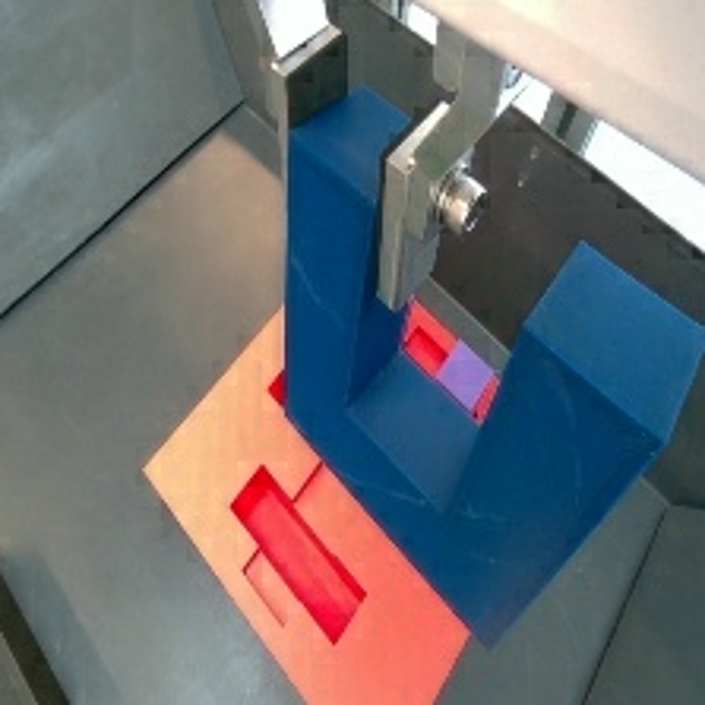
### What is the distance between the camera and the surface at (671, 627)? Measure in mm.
366 mm, roughly.

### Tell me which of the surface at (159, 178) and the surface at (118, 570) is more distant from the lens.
The surface at (159, 178), I'd say.

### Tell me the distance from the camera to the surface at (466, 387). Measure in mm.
I'd say 340 mm.

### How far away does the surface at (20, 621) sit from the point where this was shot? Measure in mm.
Estimated at 358 mm.

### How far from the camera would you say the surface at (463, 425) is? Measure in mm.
Roughly 167 mm from the viewpoint.

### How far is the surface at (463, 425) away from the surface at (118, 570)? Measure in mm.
Roughly 331 mm.

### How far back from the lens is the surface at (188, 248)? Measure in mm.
It's 500 mm away.

